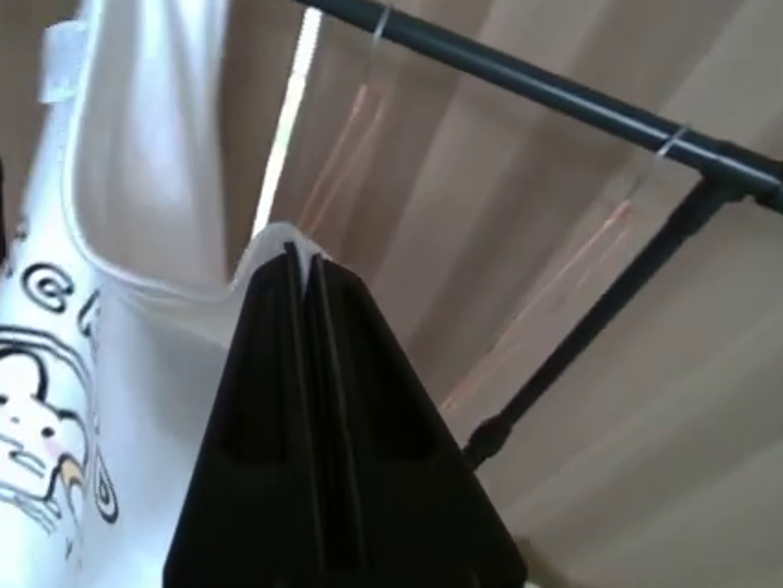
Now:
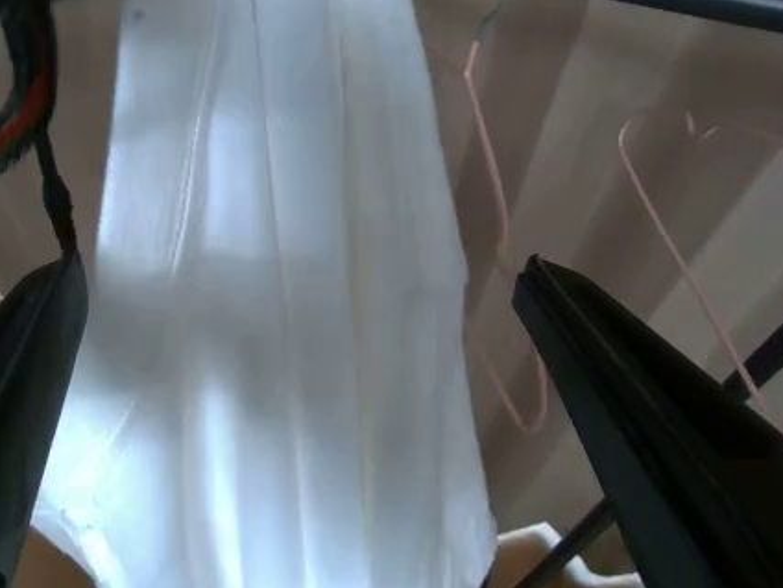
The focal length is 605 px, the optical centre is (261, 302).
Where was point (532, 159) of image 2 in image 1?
[415, 192]
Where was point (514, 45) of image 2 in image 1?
[408, 95]
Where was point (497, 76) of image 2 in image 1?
[394, 118]
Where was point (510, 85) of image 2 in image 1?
[403, 128]
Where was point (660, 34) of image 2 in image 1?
[517, 105]
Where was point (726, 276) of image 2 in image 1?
[554, 306]
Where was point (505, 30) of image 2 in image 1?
[402, 81]
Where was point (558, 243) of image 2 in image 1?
[432, 265]
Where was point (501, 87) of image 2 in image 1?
[396, 128]
